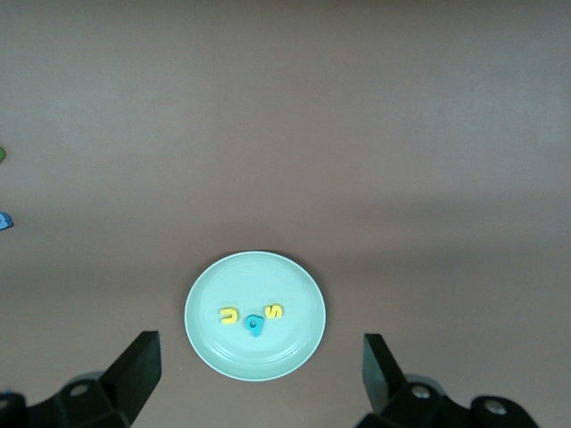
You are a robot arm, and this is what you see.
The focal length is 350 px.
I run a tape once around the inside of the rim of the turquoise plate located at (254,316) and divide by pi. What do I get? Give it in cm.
19

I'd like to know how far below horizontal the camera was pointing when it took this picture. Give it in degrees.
79

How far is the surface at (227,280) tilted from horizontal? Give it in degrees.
3

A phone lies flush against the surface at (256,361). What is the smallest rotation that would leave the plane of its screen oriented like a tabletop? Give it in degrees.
23

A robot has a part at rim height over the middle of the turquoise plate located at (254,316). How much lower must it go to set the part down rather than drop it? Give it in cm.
2

